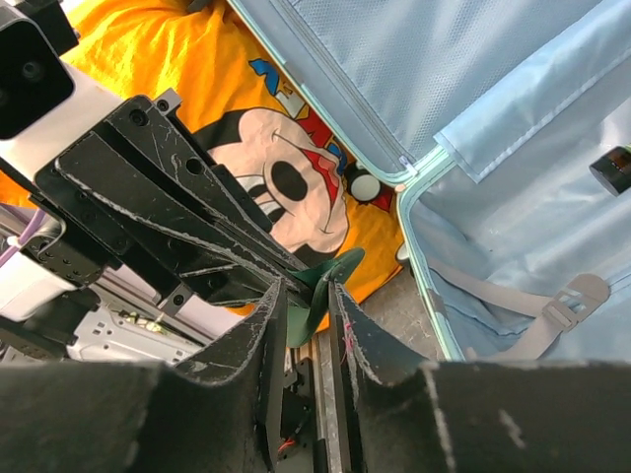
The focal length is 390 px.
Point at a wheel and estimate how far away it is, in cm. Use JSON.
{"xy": [365, 187], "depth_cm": 59.3}
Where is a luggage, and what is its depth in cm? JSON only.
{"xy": [480, 105], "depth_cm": 46.9}
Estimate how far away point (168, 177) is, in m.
0.169
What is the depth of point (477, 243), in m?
0.513
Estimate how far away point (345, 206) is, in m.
0.579
